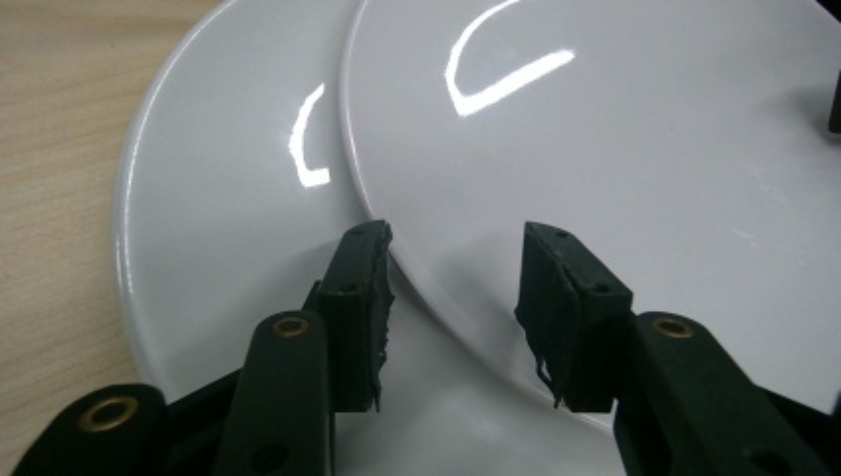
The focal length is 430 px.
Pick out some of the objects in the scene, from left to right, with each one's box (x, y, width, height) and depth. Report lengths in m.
white plate: [113, 0, 510, 476]; 0.116 m
white plate: [341, 0, 500, 411]; 0.164 m

